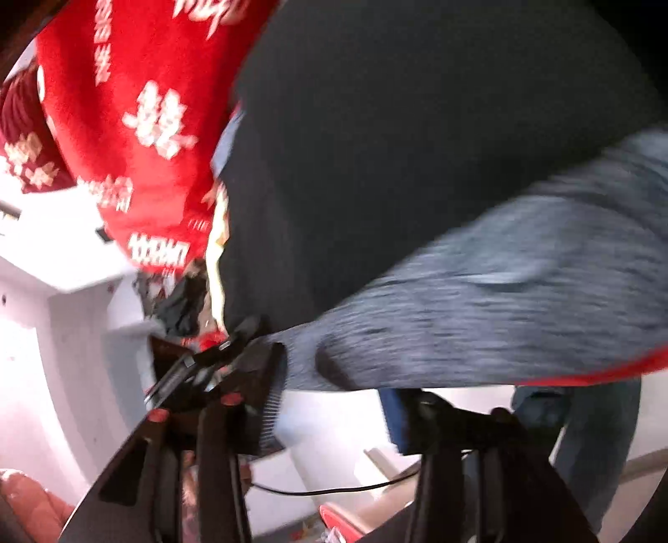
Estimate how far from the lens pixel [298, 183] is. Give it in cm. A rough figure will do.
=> 15 cm.
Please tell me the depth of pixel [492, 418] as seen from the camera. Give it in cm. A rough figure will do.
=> I'd say 7 cm.
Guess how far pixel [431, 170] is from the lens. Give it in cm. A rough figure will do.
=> Approximately 8 cm.
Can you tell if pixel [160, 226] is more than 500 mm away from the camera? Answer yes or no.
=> Yes
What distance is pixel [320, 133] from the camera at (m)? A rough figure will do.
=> That's 0.12 m.
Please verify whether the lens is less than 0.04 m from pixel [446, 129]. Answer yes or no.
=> No
